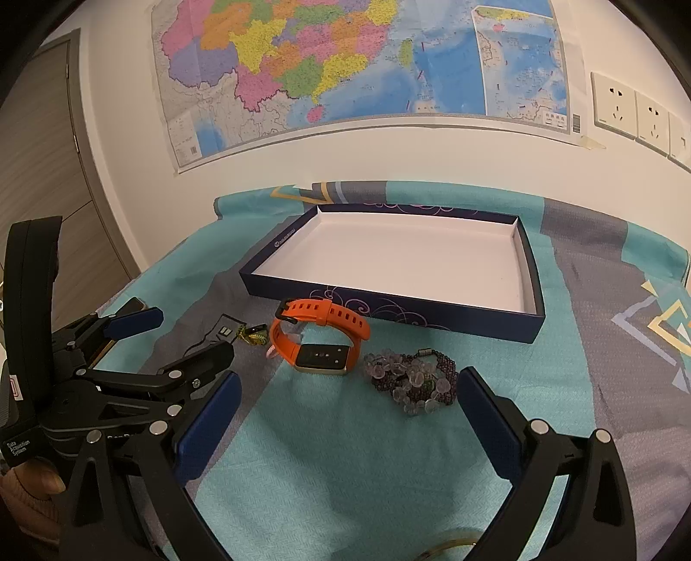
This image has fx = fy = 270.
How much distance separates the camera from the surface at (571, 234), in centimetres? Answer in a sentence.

From where the picture was taken, the surface at (571, 234) is about 29.0 centimetres away.

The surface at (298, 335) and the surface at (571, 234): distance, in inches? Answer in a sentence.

The surface at (571, 234) lies at a distance from the surface at (298, 335) of about 16.2 inches.

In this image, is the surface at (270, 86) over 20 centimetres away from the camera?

Yes.

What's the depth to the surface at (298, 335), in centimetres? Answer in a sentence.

Relative to the camera, the surface at (298, 335) sits at a depth of 23.4 centimetres.

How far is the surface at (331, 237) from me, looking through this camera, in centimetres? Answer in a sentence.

The z-distance from the camera to the surface at (331, 237) is 36.1 centimetres.

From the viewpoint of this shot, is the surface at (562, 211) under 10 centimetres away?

No.

